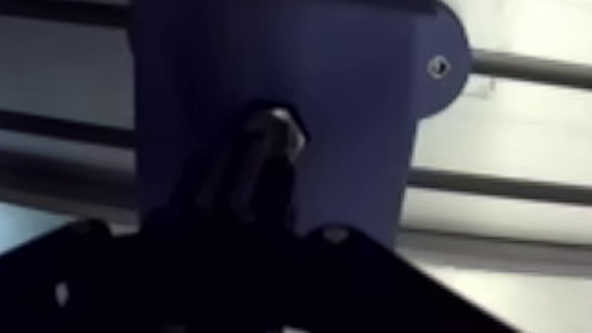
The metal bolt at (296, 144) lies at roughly 7.0 inches from the camera.
